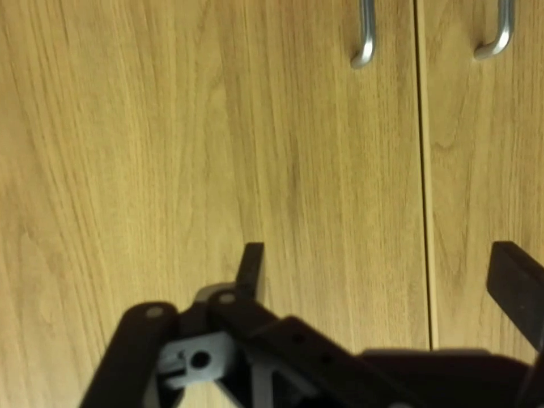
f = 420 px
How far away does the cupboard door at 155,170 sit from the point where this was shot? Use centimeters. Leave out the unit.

26.2

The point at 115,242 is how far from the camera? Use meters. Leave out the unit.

0.269

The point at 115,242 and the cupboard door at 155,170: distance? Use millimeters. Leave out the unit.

53

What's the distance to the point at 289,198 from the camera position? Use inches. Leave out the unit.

10.3

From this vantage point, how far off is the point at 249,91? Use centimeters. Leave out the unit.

25.4

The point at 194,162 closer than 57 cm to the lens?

Yes

